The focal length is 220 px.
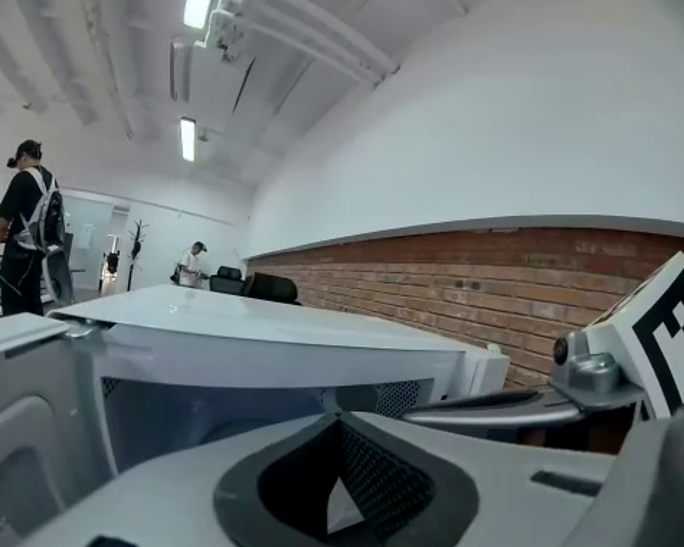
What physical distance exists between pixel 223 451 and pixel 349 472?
0.06 metres

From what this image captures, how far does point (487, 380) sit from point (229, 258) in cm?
458.5

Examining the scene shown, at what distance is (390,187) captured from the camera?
1166 mm

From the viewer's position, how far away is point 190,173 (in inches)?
143.35

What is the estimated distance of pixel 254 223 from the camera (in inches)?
152.34

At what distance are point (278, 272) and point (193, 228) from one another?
2.48m

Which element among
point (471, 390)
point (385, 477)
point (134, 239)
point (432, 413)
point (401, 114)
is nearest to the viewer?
point (385, 477)

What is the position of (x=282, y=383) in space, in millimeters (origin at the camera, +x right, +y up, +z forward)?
(-38, -70, 125)

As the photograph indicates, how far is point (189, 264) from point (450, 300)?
4.21 m

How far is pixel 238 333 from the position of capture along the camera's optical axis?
12.0 centimetres

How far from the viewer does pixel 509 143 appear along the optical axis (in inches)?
26.80

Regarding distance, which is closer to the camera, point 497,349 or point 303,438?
point 303,438

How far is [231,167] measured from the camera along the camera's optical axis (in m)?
3.87

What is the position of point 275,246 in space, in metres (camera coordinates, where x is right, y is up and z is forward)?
(-0.775, 0.325, 2.518)

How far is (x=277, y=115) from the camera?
251.1 cm

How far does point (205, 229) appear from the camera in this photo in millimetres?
3837

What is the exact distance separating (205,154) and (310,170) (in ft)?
8.92

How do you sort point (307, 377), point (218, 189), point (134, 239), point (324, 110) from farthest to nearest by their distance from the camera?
point (218, 189), point (134, 239), point (324, 110), point (307, 377)

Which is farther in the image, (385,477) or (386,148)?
(386,148)

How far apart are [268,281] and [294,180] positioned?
5.313 ft

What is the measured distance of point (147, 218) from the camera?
10.571 ft

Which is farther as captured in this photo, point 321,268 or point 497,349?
point 321,268

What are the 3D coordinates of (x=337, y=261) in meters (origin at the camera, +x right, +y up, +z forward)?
(-0.032, 0.094, 1.651)
